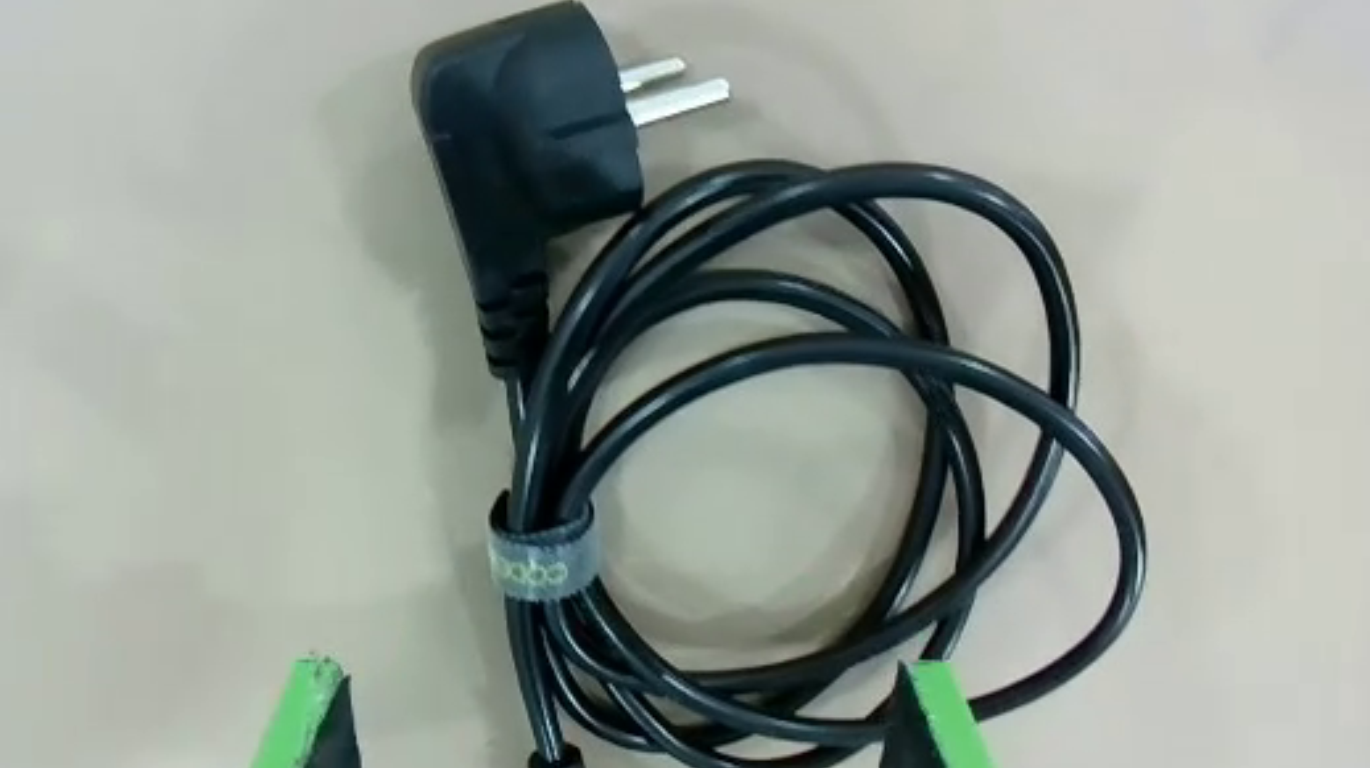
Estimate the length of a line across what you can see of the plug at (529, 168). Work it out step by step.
Actual span ≈ 3.7 cm
Edge pixels: (412, 84), (600, 220)
Span in the image = √((600 - 412)² + (220 - 84)²) = 232 px
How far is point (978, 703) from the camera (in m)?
0.195
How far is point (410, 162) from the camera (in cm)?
16.7
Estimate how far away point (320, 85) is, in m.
0.160
